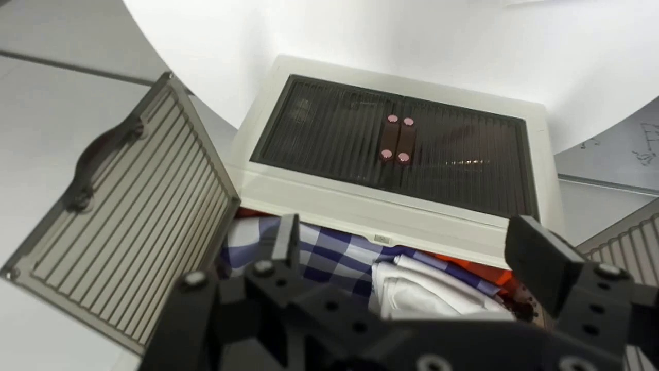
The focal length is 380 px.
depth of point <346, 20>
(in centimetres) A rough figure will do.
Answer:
61 centimetres
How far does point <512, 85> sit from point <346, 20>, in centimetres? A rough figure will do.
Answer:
29 centimetres
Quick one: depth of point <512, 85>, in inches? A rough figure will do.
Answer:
25 inches
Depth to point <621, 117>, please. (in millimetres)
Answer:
624 millimetres
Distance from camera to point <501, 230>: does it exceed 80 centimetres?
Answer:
nope
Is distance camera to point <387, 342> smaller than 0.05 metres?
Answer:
nope
